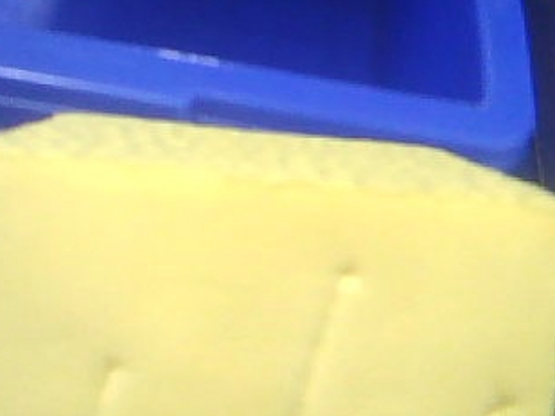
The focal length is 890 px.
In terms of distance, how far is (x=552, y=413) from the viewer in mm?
89

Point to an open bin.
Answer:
[198,70]

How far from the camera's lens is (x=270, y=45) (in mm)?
548

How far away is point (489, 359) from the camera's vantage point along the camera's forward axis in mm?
85

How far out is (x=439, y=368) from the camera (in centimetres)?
8.4

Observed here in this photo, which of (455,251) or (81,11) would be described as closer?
(455,251)

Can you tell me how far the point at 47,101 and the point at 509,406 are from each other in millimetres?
217

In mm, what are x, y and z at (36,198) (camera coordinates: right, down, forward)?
(-21, -1, 77)

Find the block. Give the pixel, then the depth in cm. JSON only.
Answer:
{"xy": [252, 312], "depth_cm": 8.1}

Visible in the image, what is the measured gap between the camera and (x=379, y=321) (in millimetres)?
83

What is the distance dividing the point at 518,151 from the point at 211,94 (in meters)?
0.099

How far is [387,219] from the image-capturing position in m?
0.081

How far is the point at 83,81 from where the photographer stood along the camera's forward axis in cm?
26.8

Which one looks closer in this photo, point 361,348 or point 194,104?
point 361,348

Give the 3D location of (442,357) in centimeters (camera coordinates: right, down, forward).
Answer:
(1.5, 1.4, 8.4)

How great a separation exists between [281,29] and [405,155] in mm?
472

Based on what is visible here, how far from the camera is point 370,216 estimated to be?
8.0 cm

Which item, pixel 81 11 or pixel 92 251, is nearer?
pixel 92 251

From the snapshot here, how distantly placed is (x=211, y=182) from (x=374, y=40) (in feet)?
1.627
